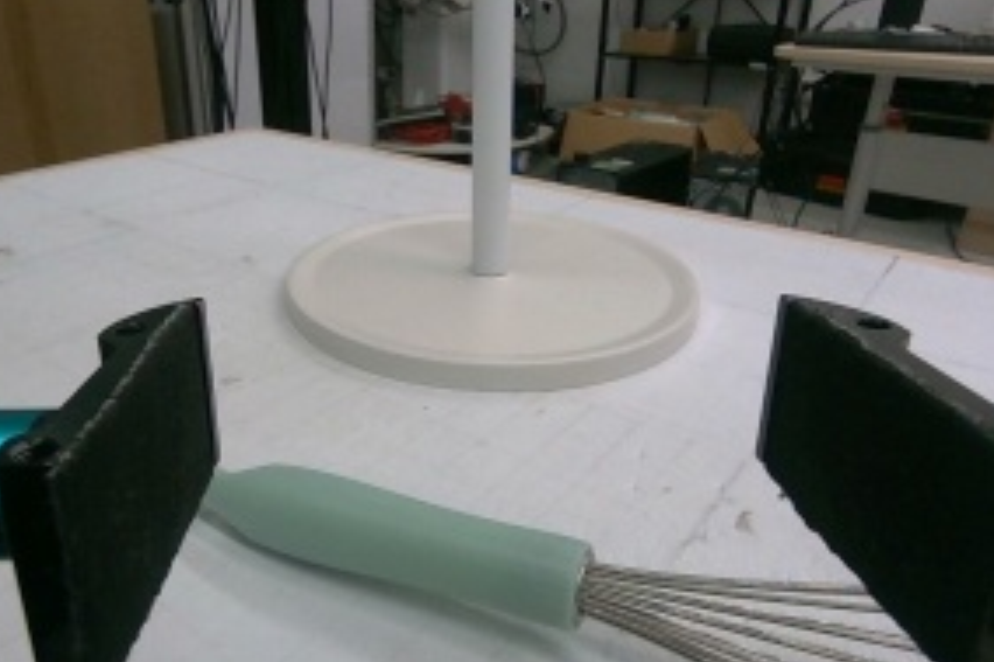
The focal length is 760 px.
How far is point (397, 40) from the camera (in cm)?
310.1
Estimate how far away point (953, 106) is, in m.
2.035
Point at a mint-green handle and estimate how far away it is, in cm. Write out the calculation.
Position in the image: (313, 516)
Opposite edges: (385, 578), (406, 500)
Apparent size = sqrt((406 - 385)**2 + (578 - 500)**2) = 81 px
Physical size ~ 2.1 cm
Depth = focal length * physical size / apparent size = 760 * 2.1 / 81 = 19.7 cm
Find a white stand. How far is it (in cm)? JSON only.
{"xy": [554, 313], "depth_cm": 34.1}
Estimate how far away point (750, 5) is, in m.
2.685
